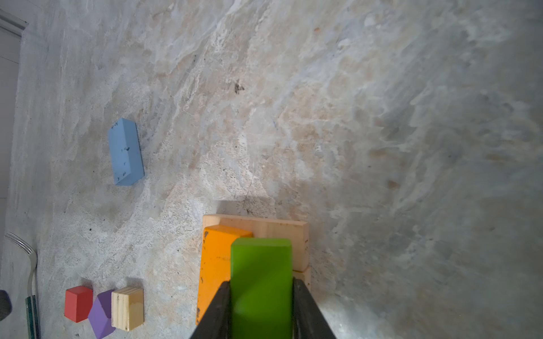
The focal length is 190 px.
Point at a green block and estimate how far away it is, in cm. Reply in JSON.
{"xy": [261, 258], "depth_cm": 8.9}
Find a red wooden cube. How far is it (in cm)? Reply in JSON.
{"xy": [78, 301], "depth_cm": 21.8}
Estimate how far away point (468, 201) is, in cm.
8.8
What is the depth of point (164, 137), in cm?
18.8
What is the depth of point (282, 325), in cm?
8.4
